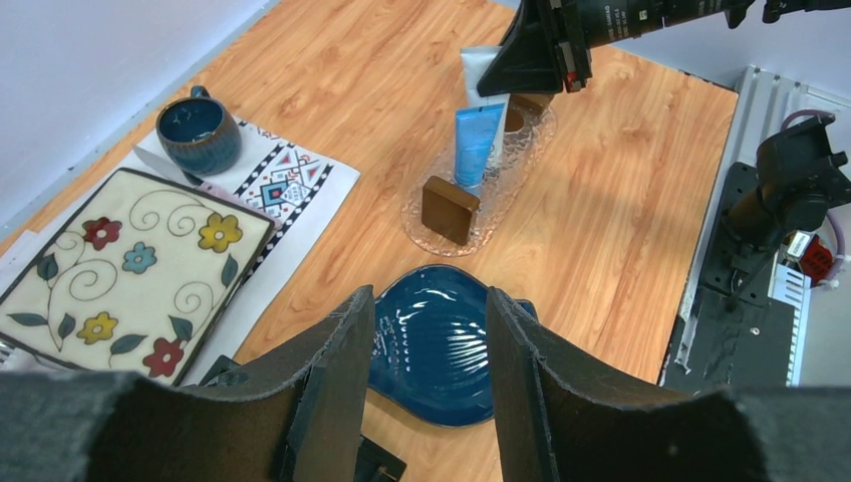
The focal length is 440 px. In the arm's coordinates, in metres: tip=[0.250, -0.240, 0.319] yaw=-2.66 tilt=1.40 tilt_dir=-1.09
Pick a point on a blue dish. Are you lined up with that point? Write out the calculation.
Blue dish: pixel (430, 374)
Going straight down, the gripper lands at: (430, 415)
Error right in the picture ≈ 0.000 m
Error up in the picture ≈ 0.038 m
Picture right, in the arm's axes = (cos(yaw), sin(yaw)) = (cos(-2.66), sin(-2.66)) = (-0.886, -0.463)
Picture up, in the arm's axes = (-sin(yaw), cos(yaw)) = (0.463, -0.886)
Move = error right · picture right + error up · picture up = 0.000 · (-0.886, -0.463) + 0.038 · (0.463, -0.886) = (0.018, -0.034) m
Target = tip + move = (0.250, -0.240) + (0.018, -0.034) = (0.268, -0.274) m
Distance to move = √(0.018² + (-0.034)²) = 0.038 m
Lined up (within 0.02 m)? 0.038 ≥ 0.02, so no
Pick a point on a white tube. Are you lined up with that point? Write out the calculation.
White tube: pixel (477, 55)
Going straight down, the gripper lands at: (430, 415)
Error right in the picture ≈ 0.038 m
Error up in the picture ≈ 0.274 m
Picture right, in the arm's axes = (cos(yaw), sin(yaw)) = (cos(-2.66), sin(-2.66)) = (-0.886, -0.463)
Picture up, in the arm's axes = (-sin(yaw), cos(yaw)) = (0.463, -0.886)
Move = error right · picture right + error up · picture up = 0.038 · (-0.886, -0.463) + 0.274 · (0.463, -0.886) = (0.093, -0.260) m
Target = tip + move = (0.250, -0.240) + (0.093, -0.260) = (0.343, -0.500) m
Distance to move = √(0.093² + (-0.260)²) = 0.276 m
Lined up (within 0.02 m)? 0.276 ≥ 0.02, so no
